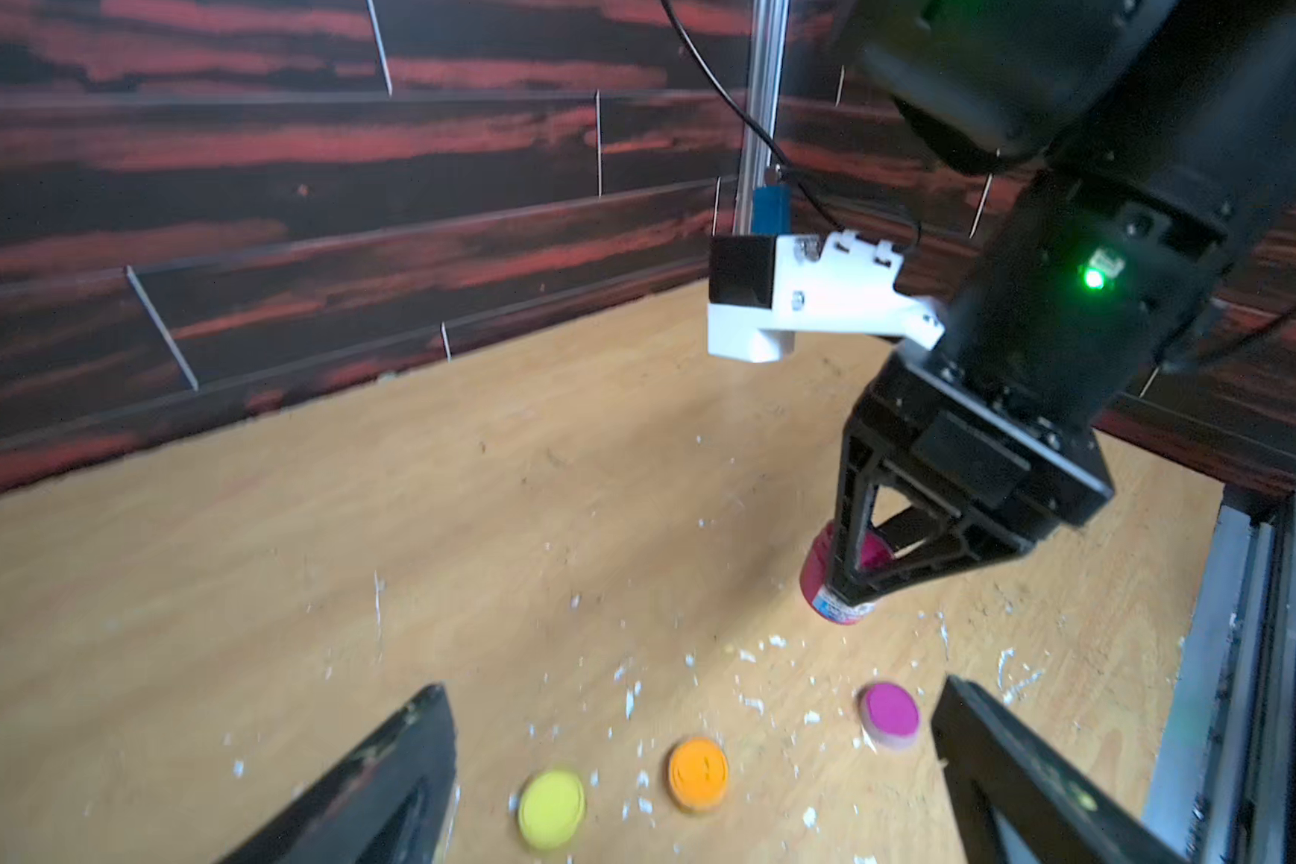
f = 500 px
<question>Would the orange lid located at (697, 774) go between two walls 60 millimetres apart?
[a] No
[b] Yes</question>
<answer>[b] Yes</answer>
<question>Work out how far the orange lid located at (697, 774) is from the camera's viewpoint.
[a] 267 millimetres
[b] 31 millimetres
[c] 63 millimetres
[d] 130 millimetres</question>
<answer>[a] 267 millimetres</answer>
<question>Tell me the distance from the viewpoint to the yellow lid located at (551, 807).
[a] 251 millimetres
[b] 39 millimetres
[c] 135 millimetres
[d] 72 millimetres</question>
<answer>[a] 251 millimetres</answer>
